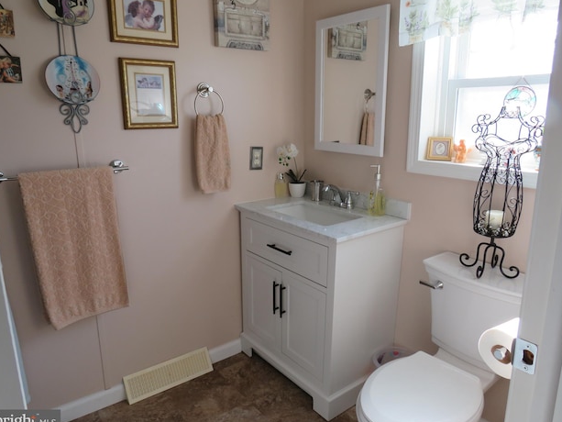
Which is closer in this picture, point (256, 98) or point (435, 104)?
point (435, 104)

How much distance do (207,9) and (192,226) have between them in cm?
111

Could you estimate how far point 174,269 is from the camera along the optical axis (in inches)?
87.8

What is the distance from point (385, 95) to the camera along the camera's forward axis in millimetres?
2067

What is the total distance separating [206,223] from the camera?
2298 mm

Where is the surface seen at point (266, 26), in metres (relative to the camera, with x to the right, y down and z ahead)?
(-0.08, -1.01, 2.28)

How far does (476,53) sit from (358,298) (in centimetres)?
122

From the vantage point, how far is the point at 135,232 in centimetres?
207

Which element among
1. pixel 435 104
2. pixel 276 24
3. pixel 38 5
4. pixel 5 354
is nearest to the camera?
pixel 5 354

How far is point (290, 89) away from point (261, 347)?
1523mm

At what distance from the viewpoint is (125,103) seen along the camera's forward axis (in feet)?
6.29

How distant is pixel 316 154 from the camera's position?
2.55 m

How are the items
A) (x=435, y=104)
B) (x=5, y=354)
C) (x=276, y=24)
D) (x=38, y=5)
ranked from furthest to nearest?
(x=276, y=24)
(x=435, y=104)
(x=38, y=5)
(x=5, y=354)

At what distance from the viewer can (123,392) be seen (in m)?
2.15

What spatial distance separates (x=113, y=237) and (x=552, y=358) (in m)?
1.76

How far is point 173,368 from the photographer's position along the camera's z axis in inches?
90.2

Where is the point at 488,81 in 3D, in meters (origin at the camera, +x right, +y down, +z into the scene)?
(0.88, -0.55, 1.77)

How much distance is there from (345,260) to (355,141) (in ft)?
2.36

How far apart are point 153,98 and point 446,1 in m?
1.35

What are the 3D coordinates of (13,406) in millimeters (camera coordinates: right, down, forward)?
(-424, 310, 661)

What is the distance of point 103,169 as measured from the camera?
1.85 metres

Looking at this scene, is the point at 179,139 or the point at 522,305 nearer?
the point at 522,305

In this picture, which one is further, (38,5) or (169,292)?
(169,292)
